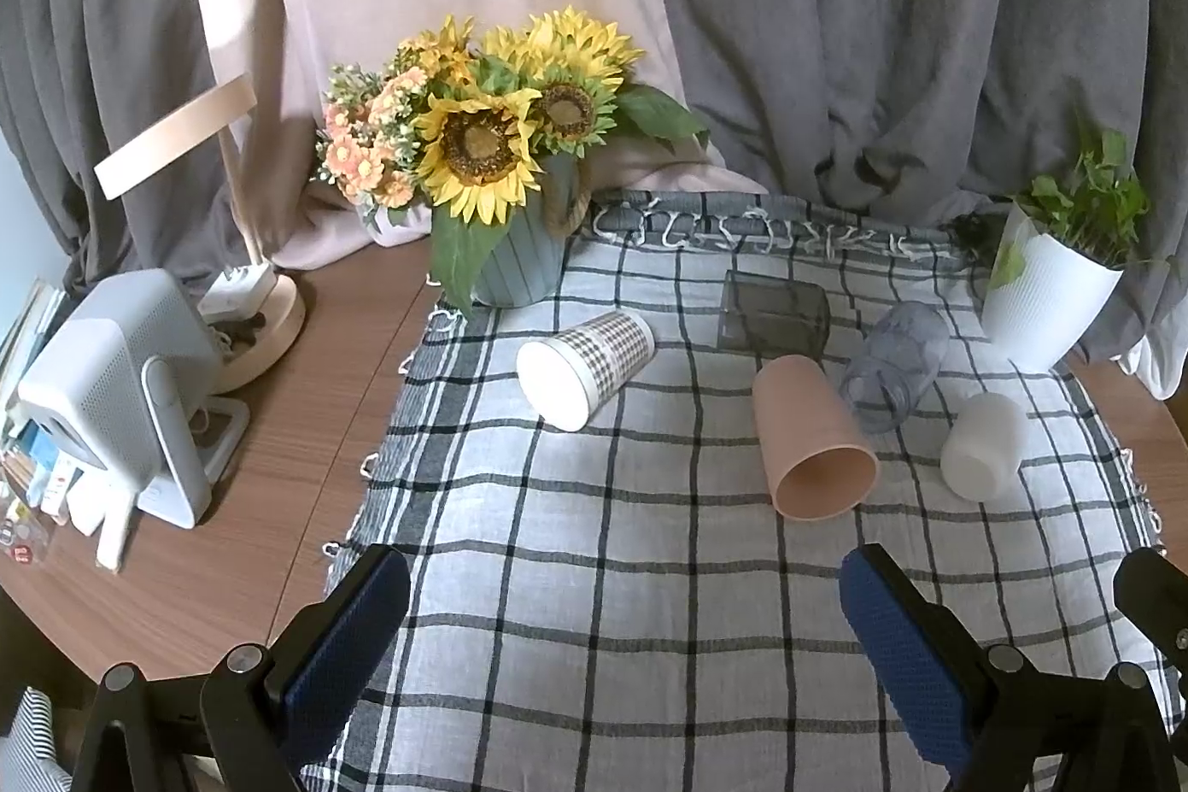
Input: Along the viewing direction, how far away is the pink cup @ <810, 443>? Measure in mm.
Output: About 306 mm.
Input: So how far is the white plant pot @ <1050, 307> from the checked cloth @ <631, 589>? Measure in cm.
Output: About 46.7 cm.
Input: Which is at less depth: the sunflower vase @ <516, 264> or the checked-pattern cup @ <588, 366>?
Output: The checked-pattern cup.
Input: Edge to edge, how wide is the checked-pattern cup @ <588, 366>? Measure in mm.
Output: About 62 mm.
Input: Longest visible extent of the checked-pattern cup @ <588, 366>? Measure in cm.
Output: About 11.1 cm.
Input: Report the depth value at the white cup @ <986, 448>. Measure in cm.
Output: About 31.8 cm.
